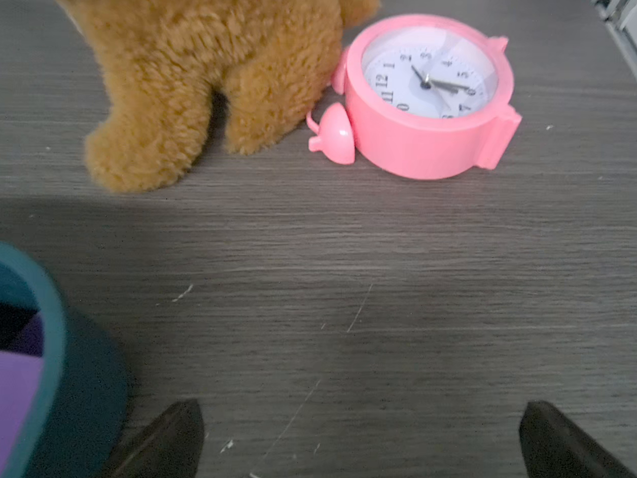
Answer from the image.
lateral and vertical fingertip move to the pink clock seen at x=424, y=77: right: 0.033m, up: 0.068m
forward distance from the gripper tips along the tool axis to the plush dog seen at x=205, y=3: 0.122m
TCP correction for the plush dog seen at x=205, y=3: left: 0.078m, up: 0.102m
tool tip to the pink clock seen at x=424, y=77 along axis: 0.169m
